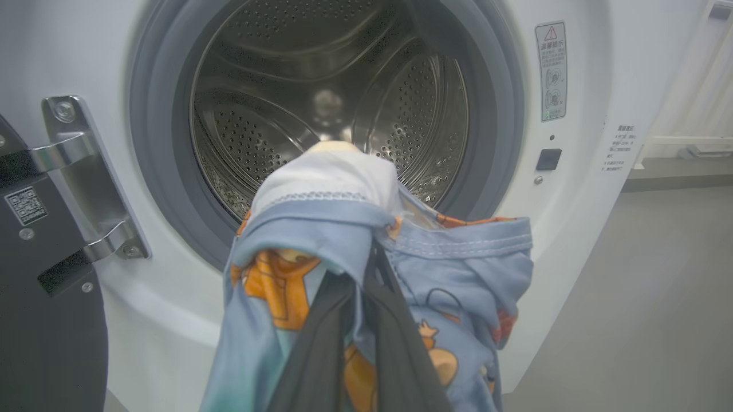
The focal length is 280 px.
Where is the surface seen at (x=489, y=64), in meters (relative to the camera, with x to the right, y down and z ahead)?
(0.097, -0.104, 0.217)

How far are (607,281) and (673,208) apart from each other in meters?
0.687

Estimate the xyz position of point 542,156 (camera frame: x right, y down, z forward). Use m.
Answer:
(0.171, -0.041, 0.270)

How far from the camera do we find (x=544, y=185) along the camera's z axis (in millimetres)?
286

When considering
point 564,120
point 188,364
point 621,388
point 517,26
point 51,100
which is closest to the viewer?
point 51,100

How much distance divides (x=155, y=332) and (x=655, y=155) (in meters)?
1.701

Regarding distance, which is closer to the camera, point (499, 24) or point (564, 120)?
point (499, 24)

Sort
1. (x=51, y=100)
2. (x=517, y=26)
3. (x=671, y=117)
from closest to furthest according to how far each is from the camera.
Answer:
(x=51, y=100)
(x=517, y=26)
(x=671, y=117)

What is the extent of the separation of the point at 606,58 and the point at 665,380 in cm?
67.5

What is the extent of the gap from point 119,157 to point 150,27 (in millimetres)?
94

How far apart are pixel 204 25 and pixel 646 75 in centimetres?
34.6

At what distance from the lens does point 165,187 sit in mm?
219

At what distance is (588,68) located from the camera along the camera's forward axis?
0.229 m

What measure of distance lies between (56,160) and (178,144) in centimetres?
7.1

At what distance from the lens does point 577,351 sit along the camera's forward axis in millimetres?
575

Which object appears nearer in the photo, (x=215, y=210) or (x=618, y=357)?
(x=215, y=210)

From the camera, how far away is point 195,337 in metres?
0.289

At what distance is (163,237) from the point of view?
0.239 metres

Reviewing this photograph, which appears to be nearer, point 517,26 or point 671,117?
point 517,26

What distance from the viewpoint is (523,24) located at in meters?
0.208

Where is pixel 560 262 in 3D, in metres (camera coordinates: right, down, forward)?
(0.229, 0.075, 0.326)

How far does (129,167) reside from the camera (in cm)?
20.4

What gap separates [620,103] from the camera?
23.8cm
